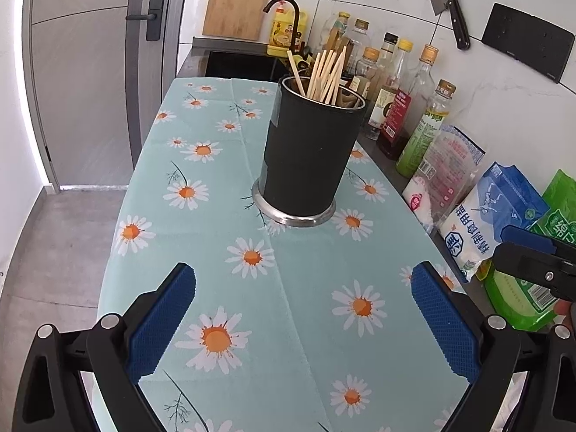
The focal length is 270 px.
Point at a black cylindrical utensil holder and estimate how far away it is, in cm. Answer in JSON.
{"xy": [312, 137], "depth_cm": 27.6}
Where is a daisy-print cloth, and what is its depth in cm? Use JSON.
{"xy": [302, 354], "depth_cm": 21.7}
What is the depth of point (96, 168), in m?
1.233
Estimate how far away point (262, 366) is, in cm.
19.9
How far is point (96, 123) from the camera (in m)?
1.080
